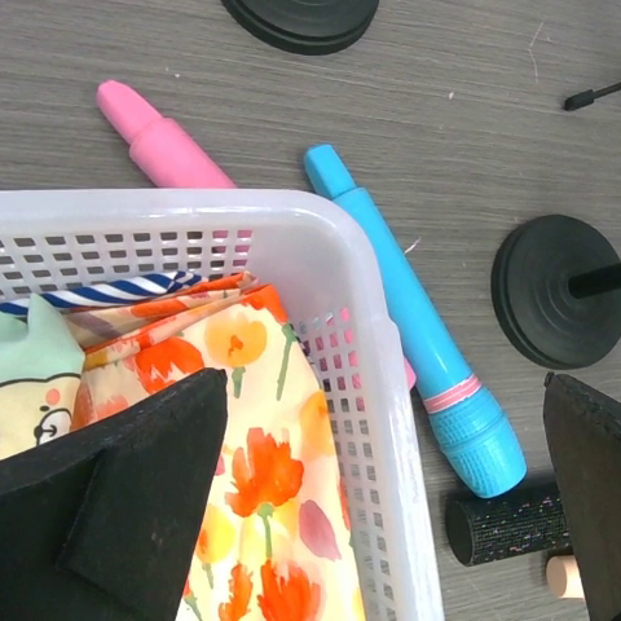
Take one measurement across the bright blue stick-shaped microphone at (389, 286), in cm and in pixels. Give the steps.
Physical span ≈ 23.3 cm
Edges: (311, 149), (507, 491)
Apparent span = √((507 - 311)² + (491 - 149)²) = 394 px
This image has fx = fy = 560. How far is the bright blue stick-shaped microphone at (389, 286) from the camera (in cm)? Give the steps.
Distance from the camera = focal length × physical span / apparent span = 560 × 23.3 / 394 = 33.1 cm
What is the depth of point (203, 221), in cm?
22.8
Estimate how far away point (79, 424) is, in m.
0.250
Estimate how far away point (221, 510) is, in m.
0.239
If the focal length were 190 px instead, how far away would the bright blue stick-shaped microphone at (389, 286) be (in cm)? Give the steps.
Distance from the camera = focal length × physical span / apparent span = 190 × 23.3 / 394 = 11.2 cm
